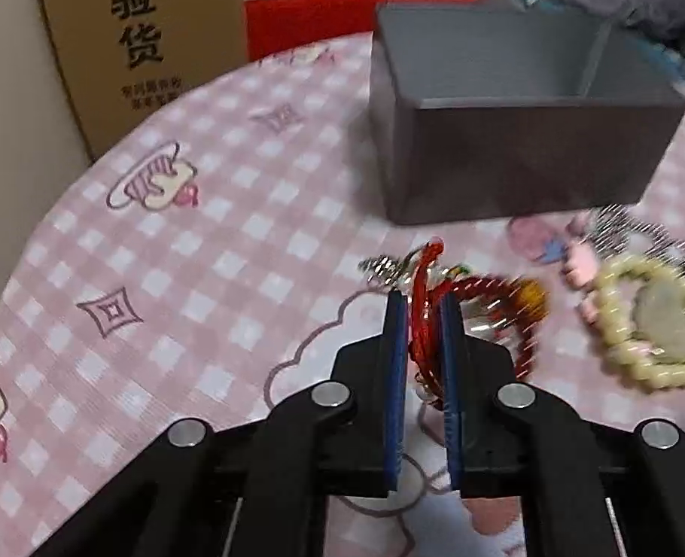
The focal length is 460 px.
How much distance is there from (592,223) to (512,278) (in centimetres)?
5.9

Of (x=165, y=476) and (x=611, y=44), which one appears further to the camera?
(x=611, y=44)

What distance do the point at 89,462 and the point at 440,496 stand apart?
12.7 centimetres

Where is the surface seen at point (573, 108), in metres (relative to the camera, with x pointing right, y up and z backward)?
(0.091, 0.066, -0.158)

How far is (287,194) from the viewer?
8.75 inches

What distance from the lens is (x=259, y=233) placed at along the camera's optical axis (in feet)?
0.69

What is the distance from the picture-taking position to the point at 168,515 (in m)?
0.06

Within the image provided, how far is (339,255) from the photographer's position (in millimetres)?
202

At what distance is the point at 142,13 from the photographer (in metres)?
0.80

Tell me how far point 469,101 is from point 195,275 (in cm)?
13.4

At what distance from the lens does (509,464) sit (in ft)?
0.22

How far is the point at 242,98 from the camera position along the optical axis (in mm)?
268

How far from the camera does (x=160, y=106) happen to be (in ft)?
3.27

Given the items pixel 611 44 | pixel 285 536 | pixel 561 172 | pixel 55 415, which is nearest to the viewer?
pixel 285 536

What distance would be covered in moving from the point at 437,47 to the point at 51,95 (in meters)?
0.99

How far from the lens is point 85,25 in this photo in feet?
2.58

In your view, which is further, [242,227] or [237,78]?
[237,78]

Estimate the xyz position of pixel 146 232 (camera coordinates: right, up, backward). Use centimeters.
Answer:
(-9.5, 1.8, -21.0)

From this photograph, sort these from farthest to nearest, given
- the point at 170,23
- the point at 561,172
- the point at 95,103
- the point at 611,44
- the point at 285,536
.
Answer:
1. the point at 95,103
2. the point at 170,23
3. the point at 611,44
4. the point at 561,172
5. the point at 285,536

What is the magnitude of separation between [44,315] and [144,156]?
4.18 inches

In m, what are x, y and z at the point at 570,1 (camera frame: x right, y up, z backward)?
(0.608, 0.743, -0.986)

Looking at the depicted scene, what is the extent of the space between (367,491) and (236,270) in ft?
0.46

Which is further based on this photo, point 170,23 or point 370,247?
point 170,23
